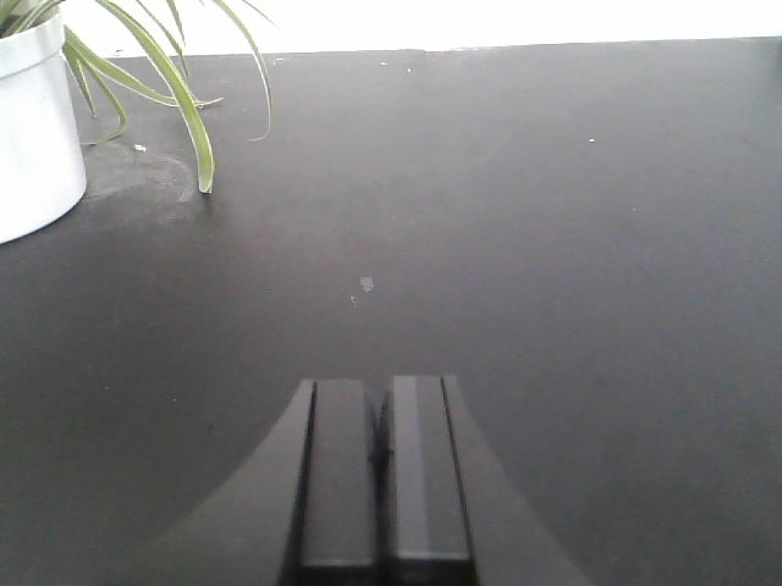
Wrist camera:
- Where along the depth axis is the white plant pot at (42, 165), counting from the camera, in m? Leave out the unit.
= 0.409
